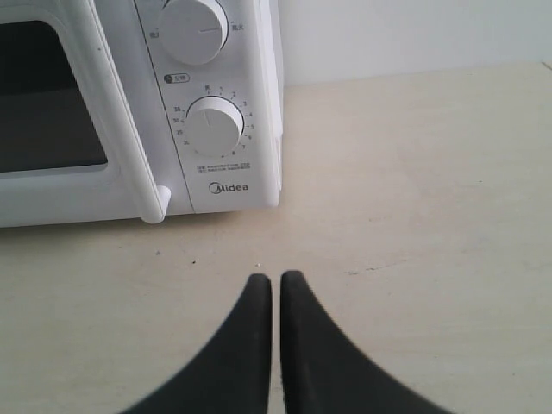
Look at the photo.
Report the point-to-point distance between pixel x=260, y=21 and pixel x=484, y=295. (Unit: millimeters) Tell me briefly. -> Around 259 millimetres.
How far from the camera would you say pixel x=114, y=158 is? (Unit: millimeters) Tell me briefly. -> That's 368 millimetres.
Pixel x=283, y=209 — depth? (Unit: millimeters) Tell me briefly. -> That's 426 millimetres.
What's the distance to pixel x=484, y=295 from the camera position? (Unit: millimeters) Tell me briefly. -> Approximately 317 millimetres.
